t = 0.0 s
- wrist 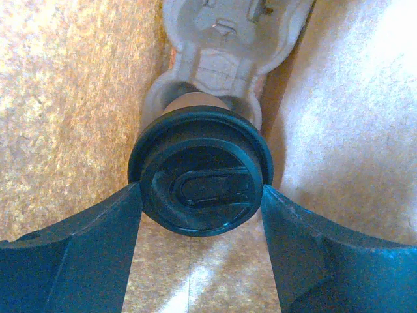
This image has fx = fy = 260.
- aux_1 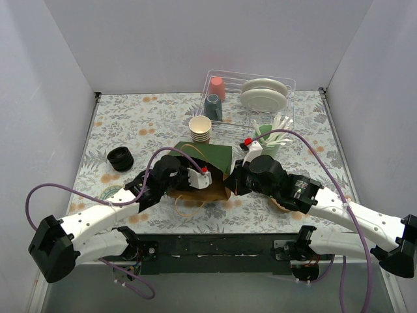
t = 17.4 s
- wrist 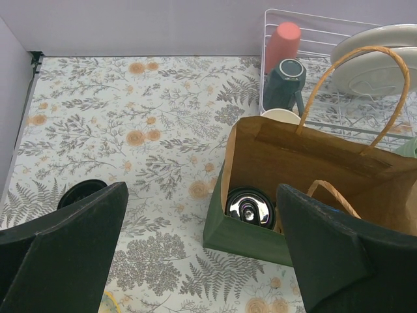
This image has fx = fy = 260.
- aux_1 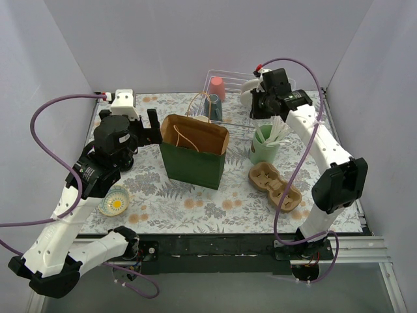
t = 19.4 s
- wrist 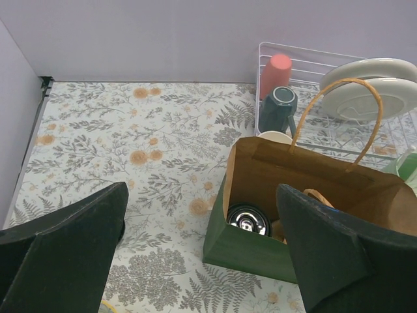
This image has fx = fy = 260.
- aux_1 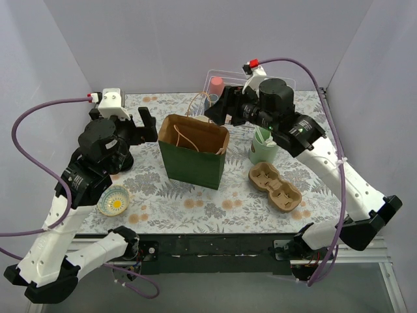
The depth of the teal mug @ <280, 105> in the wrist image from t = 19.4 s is 538 millimeters.
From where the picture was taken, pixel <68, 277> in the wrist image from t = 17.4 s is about 88 millimeters away.
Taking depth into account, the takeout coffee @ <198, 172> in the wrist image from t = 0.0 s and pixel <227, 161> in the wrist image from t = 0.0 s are 17 millimeters apart.
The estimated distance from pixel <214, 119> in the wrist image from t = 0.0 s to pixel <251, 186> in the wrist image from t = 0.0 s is 44 millimeters.
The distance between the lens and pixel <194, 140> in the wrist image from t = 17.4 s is 569 millimeters.
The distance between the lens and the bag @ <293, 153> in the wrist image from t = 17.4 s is 317 millimeters.
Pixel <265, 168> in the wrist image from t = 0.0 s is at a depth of 157 millimeters.
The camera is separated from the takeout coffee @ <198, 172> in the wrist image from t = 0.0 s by 141 millimeters.
